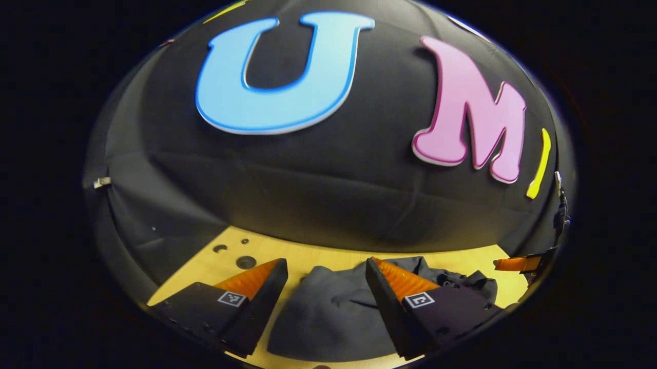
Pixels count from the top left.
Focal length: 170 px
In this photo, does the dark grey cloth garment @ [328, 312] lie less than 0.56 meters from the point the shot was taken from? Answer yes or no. Yes.
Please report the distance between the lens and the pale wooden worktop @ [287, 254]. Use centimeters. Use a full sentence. The estimated depth of the pale wooden worktop @ [287, 254] from the camera is 40.3 centimeters.
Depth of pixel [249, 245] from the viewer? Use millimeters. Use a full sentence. Measured from the camera, pixel [249, 245] is 408 millimeters away.
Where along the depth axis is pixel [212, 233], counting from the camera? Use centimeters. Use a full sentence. Pixel [212, 233] has a depth from the camera of 42.2 centimeters.
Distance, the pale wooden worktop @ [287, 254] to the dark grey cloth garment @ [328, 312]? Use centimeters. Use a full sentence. The Euclidean distance from the pale wooden worktop @ [287, 254] to the dark grey cloth garment @ [328, 312] measures 21.8 centimeters.
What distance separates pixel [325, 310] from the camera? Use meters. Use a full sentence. Pixel [325, 310] has a depth from the camera of 0.232 meters.
